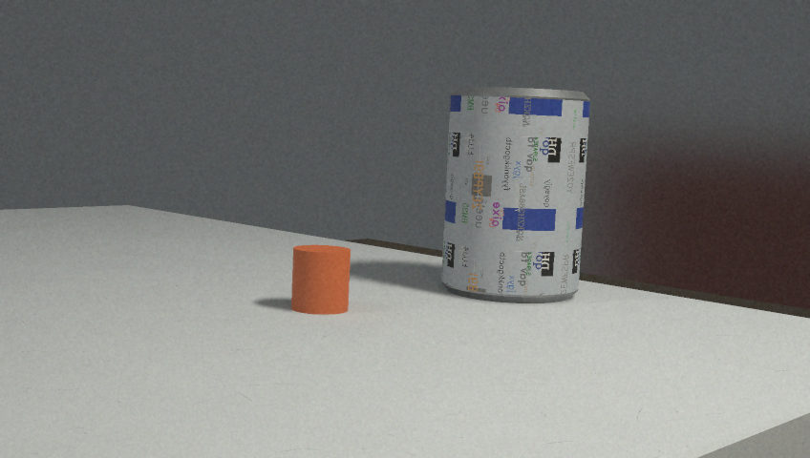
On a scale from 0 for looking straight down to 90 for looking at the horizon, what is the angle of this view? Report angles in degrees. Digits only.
84

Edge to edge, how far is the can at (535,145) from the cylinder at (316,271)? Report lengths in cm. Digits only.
7.2

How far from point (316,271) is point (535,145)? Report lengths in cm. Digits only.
13.1

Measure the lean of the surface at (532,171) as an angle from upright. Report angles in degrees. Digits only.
0

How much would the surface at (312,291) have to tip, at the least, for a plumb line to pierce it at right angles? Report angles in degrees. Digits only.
90

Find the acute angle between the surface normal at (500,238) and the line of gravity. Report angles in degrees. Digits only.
90

